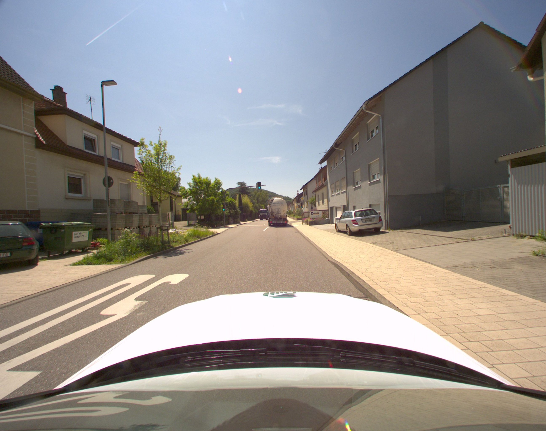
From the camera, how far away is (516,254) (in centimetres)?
481

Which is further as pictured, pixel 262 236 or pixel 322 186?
pixel 322 186

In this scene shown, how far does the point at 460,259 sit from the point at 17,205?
55.5ft

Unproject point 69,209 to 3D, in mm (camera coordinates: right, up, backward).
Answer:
(-11744, 240, -11553)

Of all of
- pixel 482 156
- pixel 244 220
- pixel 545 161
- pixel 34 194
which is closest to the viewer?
pixel 545 161

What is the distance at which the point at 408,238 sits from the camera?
832 centimetres

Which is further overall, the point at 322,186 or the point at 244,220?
the point at 244,220

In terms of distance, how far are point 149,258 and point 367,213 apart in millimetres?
10828

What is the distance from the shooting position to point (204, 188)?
27585 mm

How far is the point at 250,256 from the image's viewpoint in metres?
7.49

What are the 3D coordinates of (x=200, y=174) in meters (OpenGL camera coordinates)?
(-10.46, 5.30, -27.94)

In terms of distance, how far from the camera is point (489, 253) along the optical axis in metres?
5.08

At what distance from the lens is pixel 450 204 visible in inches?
436

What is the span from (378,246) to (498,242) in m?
3.15

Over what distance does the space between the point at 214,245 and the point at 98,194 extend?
9.57 m

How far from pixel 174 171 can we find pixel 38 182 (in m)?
6.99

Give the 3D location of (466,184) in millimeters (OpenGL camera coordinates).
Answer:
(10534, 1625, -11327)

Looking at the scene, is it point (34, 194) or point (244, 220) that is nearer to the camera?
point (34, 194)

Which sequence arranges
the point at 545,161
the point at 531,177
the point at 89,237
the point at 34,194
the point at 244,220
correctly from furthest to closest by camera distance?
the point at 244,220
the point at 34,194
the point at 89,237
the point at 531,177
the point at 545,161

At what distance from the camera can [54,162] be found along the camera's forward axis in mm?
10932

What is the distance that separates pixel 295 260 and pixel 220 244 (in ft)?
17.8

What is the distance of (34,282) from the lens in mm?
4859

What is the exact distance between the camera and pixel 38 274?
553cm
